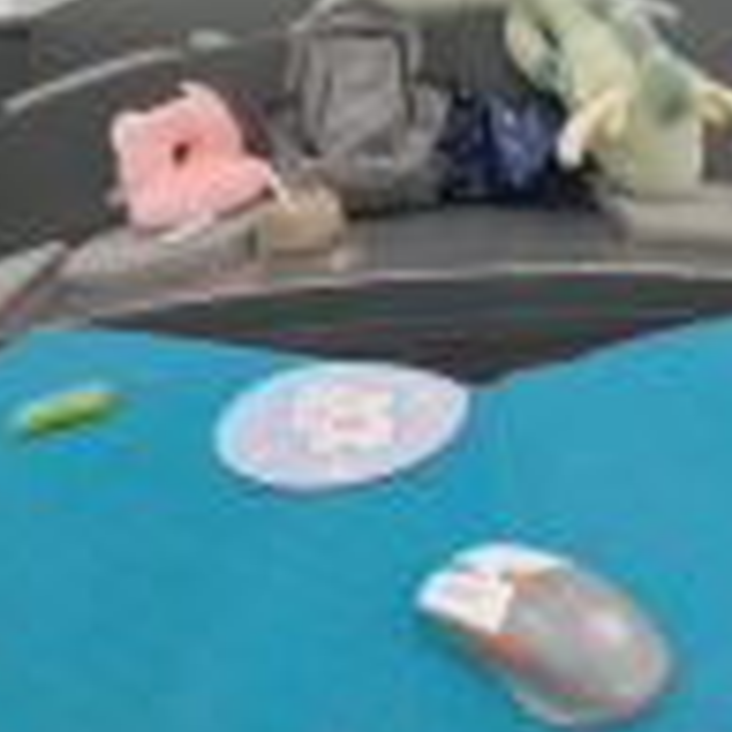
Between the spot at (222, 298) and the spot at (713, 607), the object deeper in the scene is the spot at (222, 298).
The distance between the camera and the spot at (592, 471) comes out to 41.3 cm.
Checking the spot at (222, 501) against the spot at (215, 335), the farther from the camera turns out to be the spot at (215, 335).
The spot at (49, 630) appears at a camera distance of 34.5 cm.
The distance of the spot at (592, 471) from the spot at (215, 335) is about 63.4 cm.
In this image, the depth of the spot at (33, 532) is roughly 44.0 cm.
